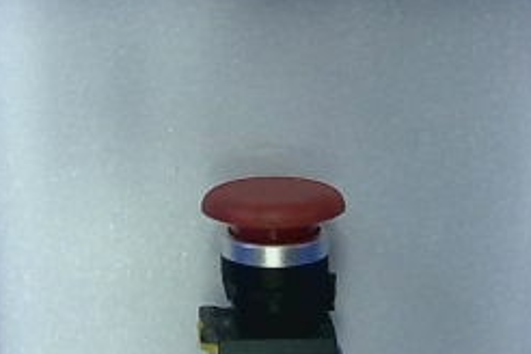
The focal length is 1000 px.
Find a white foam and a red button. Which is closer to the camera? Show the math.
White foam: pixel (137, 83), depth ≈ 28.5 cm
Red button: pixel (270, 212), depth ≈ 25.4 cm
Depths: 25.4 < 28.5
Closer to the camera: red button
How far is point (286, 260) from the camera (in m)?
0.259
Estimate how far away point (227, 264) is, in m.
0.265
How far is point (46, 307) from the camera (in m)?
0.294
